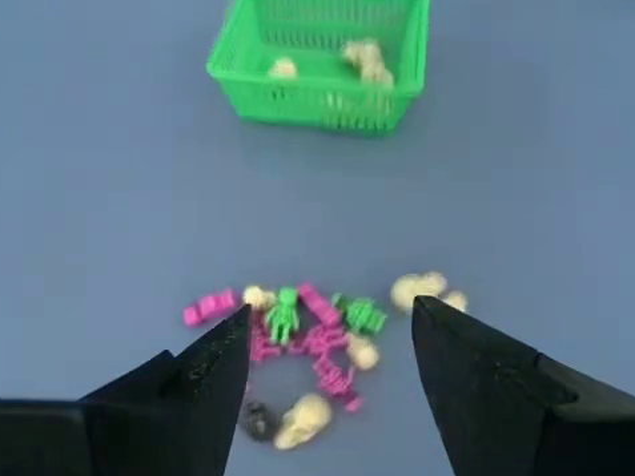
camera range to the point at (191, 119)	0.358 m
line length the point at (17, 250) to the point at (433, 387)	0.317 m
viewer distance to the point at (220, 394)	0.073 m
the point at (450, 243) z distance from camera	0.300 m
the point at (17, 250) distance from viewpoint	0.296 m
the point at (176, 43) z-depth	0.407 m
